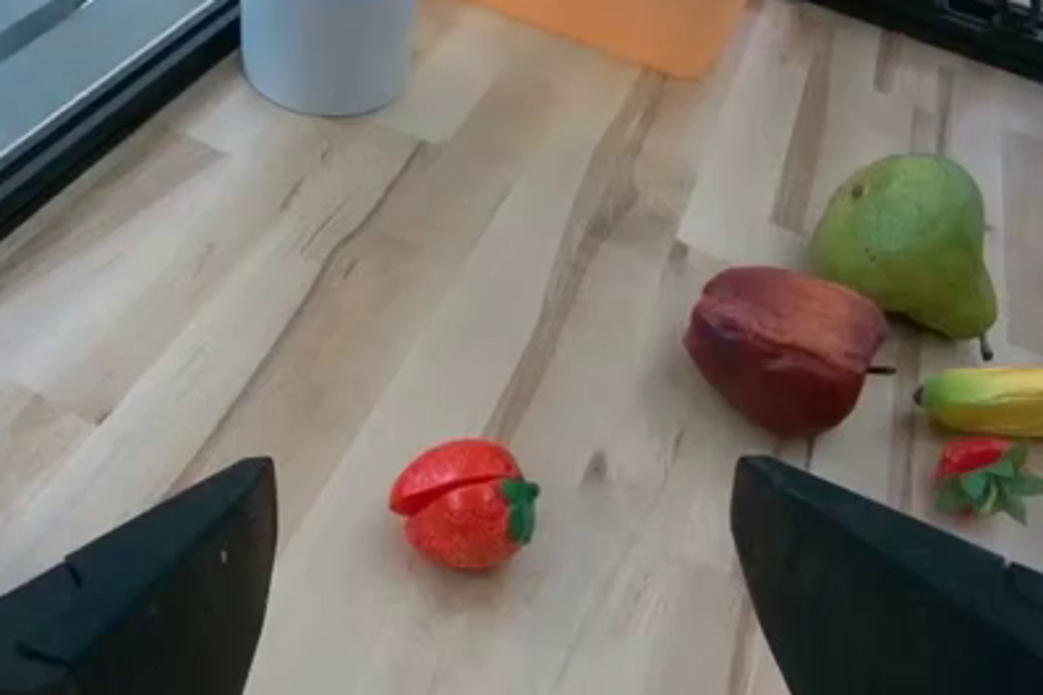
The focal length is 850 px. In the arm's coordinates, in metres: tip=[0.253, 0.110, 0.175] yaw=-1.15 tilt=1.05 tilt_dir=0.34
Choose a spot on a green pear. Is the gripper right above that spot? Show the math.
Green pear: pixel (900, 231)
Going straight down, the gripper lands: below the image
Offset right in the image ≈ 0.224 m
Offset up in the image ≈ 0.231 m
Image right, in the arm's axes = (cos(yaw), sin(yaw)) = (cos(-1.15), sin(-1.15)) = (0.408, -0.913)
Image up, in the arm's axes = (-sin(yaw), cos(yaw)) = (0.913, 0.408)
Move = offset right · image right + offset up · image up = 0.224 · (0.408, -0.913) + 0.231 · (0.913, 0.408) = (0.302, -0.110) m
Target = tip + move = (0.253, 0.110) + (0.302, -0.110) = (0.555, 0.000) m
Distance to move = √(0.302² + (-0.110)²) = 0.321 m
Lined up (within 0.02 m)? 0.321 ≥ 0.02, so no
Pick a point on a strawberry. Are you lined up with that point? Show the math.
Strawberry: pixel (986, 484)
Going straight down, the gripper lands: below the image
Offset right in the image ≈ 0.235 m
Offset up in the image ≈ 0.116 m
Image right, in the arm's axes = (cos(yaw), sin(yaw)) = (cos(-1.15), sin(-1.15)) = (0.408, -0.913)
Image up, in the arm's axes = (-sin(yaw), cos(yaw)) = (0.913, 0.408)
Move = offset right · image right + offset up · image up = 0.235 · (0.408, -0.913) + 0.116 · (0.913, 0.408) = (0.202, -0.167) m
Target = tip + move = (0.253, 0.110) + (0.202, -0.167) = (0.455, -0.057) m
Distance to move = √(0.202² + (-0.167)²) = 0.262 m
Lined up (within 0.02 m)? 0.262 ≥ 0.02, so no
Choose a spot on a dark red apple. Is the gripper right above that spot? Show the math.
Dark red apple: pixel (782, 330)
Going straight down, the gripper lands: below the image
Offset right in the image ≈ 0.148 m
Offset up in the image ≈ 0.164 m
Image right, in the arm's axes = (cos(yaw), sin(yaw)) = (cos(-1.15), sin(-1.15)) = (0.408, -0.913)
Image up, in the arm's axes = (-sin(yaw), cos(yaw)) = (0.913, 0.408)
Move = offset right · image right + offset up · image up = 0.148 · (0.408, -0.913) + 0.164 · (0.913, 0.408) = (0.210, -0.068) m
Target = tip + move = (0.253, 0.110) + (0.210, -0.068) = (0.463, 0.042) m
Distance to move = √(0.210² + (-0.068)²) = 0.221 m
Lined up (within 0.02 m)? 0.221 ≥ 0.02, so no
